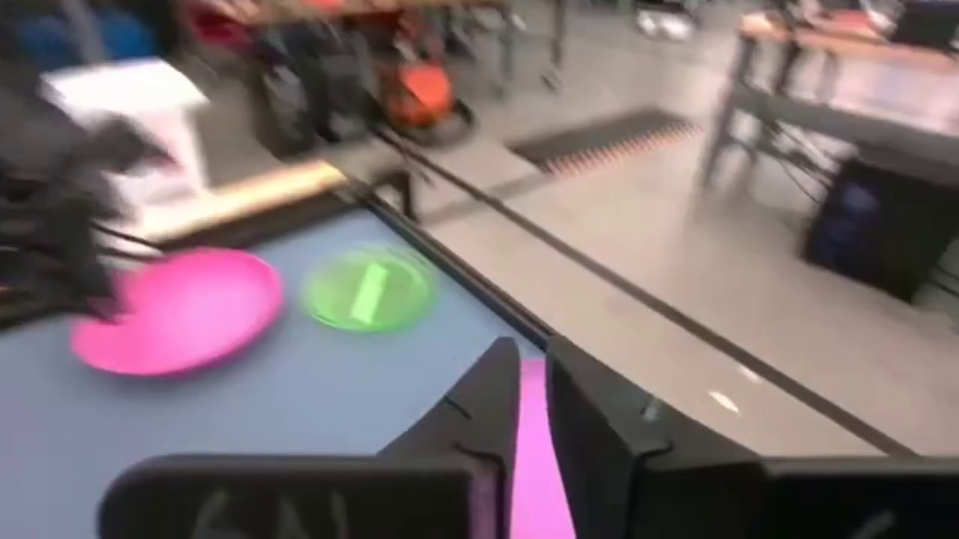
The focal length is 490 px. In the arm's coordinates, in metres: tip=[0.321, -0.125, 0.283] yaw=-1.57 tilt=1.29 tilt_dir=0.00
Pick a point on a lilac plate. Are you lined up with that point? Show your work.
Lilac plate: at (532, 448)
Where the gripper would land if lowered straight down: below the picture
Offset right in the picture ≈ 0.034 m
Offset up in the picture ≈ 0.166 m
Picture right, in the arm's axes = (cos(yaw), sin(yaw)) = (cos(-1.57), sin(-1.57)) = (0.001, -1.000)
Picture up, in the arm's axes = (-sin(yaw), cos(yaw)) = (1.000, 0.001)
Move = offset right · picture right + offset up · picture up = 0.034 · (0.001, -1.000) + 0.166 · (1.000, 0.001) = (0.166, -0.034) m
Goal = tip + move = (0.321, -0.125) + (0.166, -0.034) = (0.487, -0.159) m
Length of the move = √(0.166² + (-0.034)²) = 0.169 m
Lined up (within 0.02 m)? 0.169 ≥ 0.02, so no
